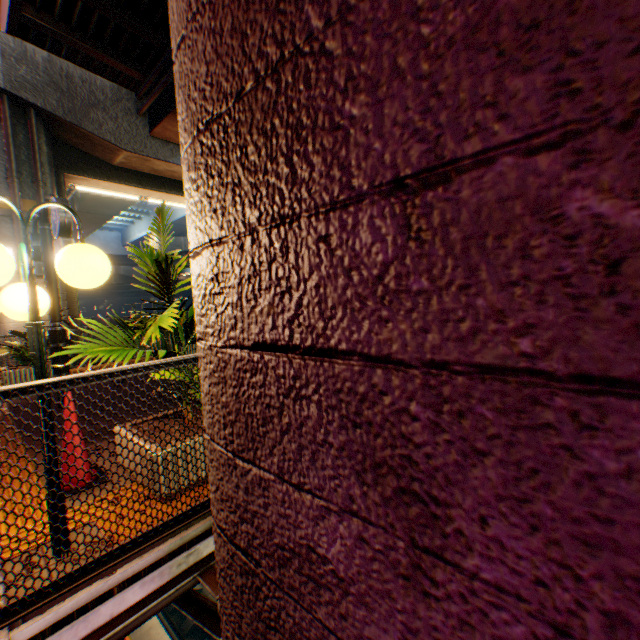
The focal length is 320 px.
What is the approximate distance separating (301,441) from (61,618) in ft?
7.39

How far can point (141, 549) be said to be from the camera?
2.03 metres

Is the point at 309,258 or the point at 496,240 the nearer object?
the point at 496,240

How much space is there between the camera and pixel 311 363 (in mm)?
886

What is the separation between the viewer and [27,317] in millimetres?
2297

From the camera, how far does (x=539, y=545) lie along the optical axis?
1.81 feet

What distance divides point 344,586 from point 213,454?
0.73 meters

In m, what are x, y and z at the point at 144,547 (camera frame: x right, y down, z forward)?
(-1.12, 1.45, 2.04)

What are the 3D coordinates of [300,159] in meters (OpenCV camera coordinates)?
(-0.05, -0.42, 0.85)

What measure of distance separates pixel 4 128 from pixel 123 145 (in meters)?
2.83

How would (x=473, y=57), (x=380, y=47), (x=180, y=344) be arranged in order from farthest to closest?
(x=180, y=344)
(x=380, y=47)
(x=473, y=57)

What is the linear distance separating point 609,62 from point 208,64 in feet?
3.76

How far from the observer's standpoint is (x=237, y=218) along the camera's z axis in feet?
3.48

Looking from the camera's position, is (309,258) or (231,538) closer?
(309,258)

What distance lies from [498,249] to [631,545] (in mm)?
484

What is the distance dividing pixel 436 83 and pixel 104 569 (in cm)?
273

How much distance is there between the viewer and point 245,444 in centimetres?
115

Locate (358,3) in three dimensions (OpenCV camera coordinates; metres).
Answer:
(0.08, -0.68, 0.69)

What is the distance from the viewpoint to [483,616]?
0.63m

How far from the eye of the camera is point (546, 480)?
1.76 ft

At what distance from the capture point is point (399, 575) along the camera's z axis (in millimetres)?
751

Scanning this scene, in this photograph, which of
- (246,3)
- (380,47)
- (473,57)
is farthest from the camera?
(246,3)

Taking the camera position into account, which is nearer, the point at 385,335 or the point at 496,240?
the point at 496,240
